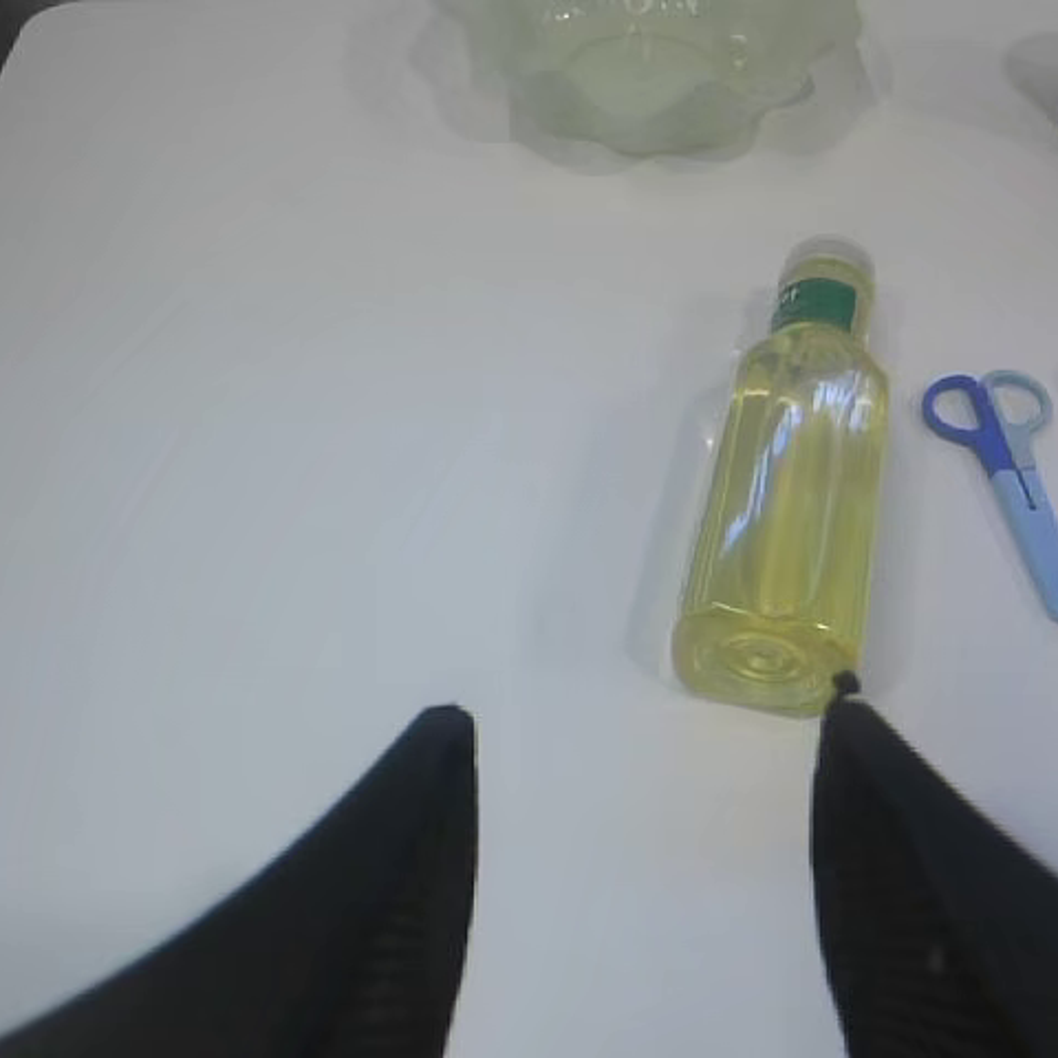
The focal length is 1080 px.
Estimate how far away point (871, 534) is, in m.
0.38
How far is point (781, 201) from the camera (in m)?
0.55
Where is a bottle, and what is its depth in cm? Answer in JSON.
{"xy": [768, 627], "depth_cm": 34.4}
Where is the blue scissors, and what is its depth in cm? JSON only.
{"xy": [999, 439], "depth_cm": 45.1}
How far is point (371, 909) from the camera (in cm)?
7.8
